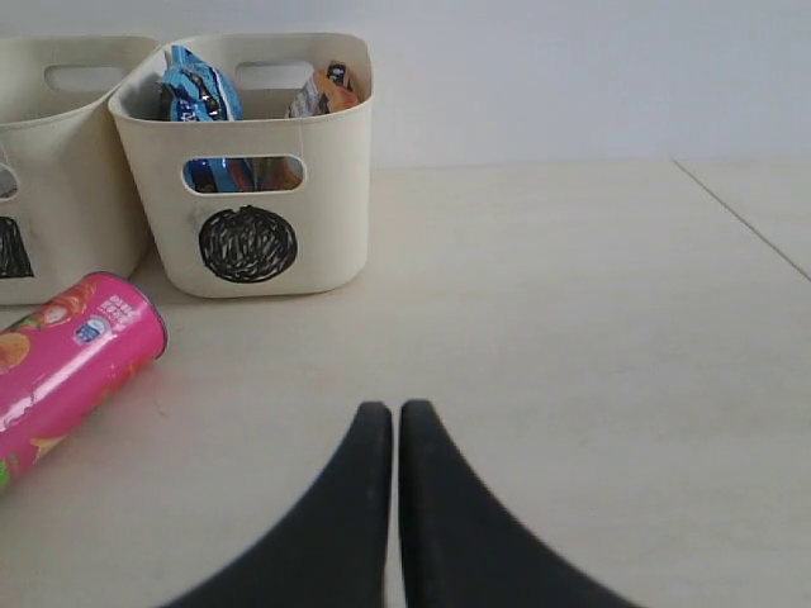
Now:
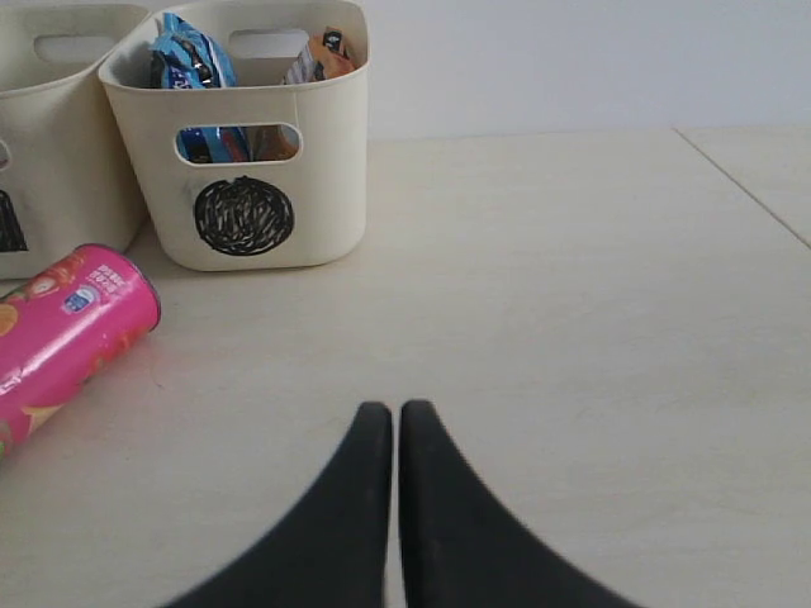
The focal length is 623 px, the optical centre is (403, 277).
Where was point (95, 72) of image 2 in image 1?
[105, 104]
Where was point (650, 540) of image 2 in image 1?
[652, 572]
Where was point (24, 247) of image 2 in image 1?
[30, 273]
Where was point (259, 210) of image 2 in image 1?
[263, 239]
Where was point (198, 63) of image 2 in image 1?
[205, 96]
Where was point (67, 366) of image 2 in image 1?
[72, 394]
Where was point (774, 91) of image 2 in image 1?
[771, 122]
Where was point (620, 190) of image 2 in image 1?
[619, 219]
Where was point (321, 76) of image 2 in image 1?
[325, 108]
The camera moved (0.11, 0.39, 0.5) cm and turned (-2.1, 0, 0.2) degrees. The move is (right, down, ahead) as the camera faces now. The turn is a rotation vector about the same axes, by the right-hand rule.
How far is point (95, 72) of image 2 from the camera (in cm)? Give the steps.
In image 1: (105, 104)
Lens distortion: small
Corrected for the turn = (105, 104) rotated by (2.1, 0, -0.2) degrees = (101, 80)
Disparity in y = 80 - 72 = 8 px, too small to triangulate
Depth ≈ 41.2 cm
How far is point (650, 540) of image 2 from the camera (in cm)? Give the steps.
In image 1: (652, 572)
Lens distortion: small
Corrected for the turn = (652, 572) rotated by (2.1, 0, -0.2) degrees = (649, 544)
Disparity in y = 544 - 540 = 4 px, too small to triangulate
Depth ≈ 29.1 cm
